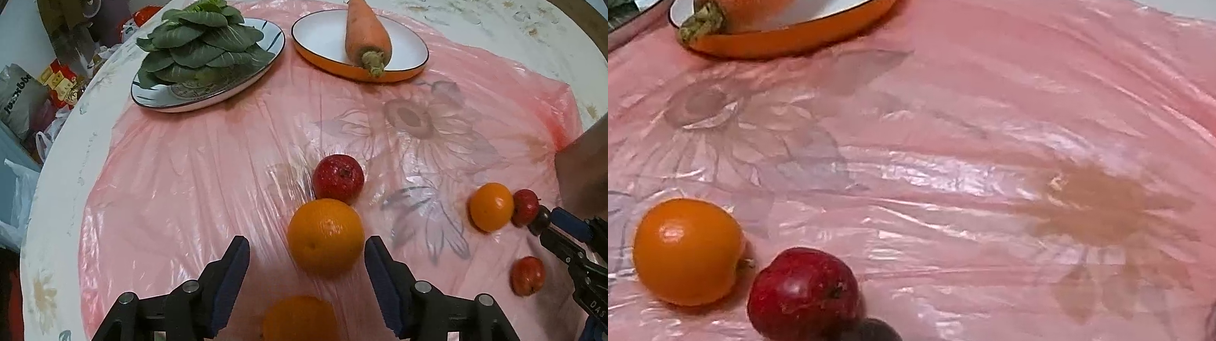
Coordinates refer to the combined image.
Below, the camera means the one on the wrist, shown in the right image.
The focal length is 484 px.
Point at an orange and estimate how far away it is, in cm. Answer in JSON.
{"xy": [688, 252], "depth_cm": 15.4}
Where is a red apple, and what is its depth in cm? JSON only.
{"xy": [803, 299], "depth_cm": 13.9}
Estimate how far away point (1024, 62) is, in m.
0.231
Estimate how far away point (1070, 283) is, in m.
0.152
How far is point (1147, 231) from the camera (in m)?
0.160
